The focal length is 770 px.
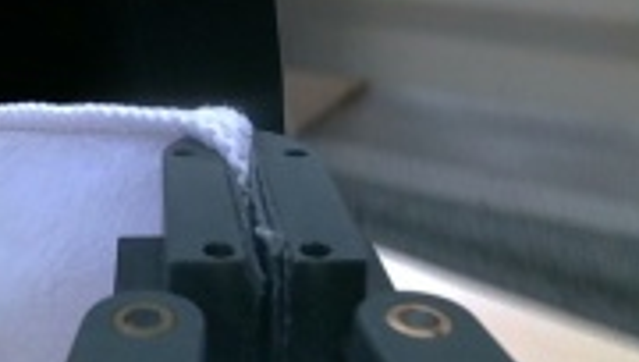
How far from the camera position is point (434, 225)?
1.715m

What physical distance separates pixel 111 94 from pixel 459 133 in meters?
0.962

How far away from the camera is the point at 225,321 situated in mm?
79

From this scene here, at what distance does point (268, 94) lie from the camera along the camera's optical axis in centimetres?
145.5

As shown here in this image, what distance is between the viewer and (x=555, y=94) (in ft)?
5.166

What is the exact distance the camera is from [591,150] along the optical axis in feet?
6.127

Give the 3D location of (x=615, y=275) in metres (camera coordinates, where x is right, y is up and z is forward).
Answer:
(0.517, -0.166, 1.518)

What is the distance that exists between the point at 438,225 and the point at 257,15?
0.627 meters

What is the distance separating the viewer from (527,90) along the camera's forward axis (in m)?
1.606

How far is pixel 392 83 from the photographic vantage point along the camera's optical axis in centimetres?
177.7

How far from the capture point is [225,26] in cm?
134.9

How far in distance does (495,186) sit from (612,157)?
256mm

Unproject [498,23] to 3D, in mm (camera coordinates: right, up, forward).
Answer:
(333, 305, 1562)

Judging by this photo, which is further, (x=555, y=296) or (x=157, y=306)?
(x=555, y=296)

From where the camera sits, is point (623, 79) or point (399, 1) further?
point (399, 1)

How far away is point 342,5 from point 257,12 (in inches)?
16.45

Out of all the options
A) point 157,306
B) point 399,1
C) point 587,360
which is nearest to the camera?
point 157,306

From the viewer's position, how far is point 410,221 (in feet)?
5.691

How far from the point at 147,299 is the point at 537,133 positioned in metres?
1.964

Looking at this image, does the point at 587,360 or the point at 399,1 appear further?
the point at 399,1

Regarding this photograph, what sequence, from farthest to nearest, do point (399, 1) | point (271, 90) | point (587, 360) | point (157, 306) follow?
point (399, 1) → point (271, 90) → point (587, 360) → point (157, 306)

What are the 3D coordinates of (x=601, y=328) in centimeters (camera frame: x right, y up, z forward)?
(45.9, -24.4, 141.5)
